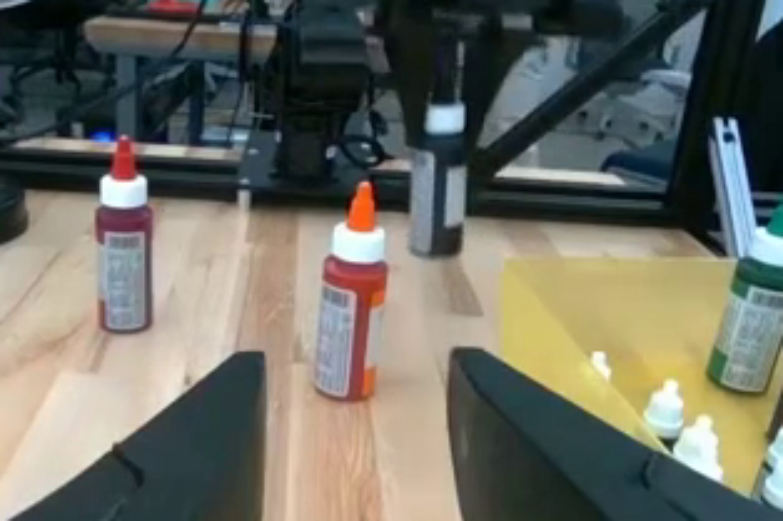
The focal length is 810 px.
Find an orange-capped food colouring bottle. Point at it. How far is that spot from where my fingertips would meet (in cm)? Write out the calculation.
Where the fingertips would meet: pixel (365, 390), depth ≈ 11.0 cm
Orange-capped food colouring bottle: pixel (352, 265), depth ≈ 42.2 cm
Ahead = object depth - fingertip depth = 42.2 - 11.0 = 31.2 cm
Right of the fingertips ≈ 2.2 cm
Down from the fingertips ≈ -1.1 cm
Distance = √(ahead² + right² + down²) = √(31.2² + 2.2² + (-1.1)²) = 31.3 cm
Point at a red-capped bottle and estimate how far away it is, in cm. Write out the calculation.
Position in the image: (125, 213)
Opposite edges: (124, 138), (124, 332)
Size in pixels = 332 - 138 = 194 px
Actual size ≈ 12.0 cm
Distance from the camera = focal length × actual size / size in pixels = 810 × 12.0 / 194 = 50.1 cm
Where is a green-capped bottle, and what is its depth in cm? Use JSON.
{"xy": [769, 275], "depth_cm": 45.7}
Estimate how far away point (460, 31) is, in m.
0.462
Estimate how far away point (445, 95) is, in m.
0.483
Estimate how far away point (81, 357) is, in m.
0.474
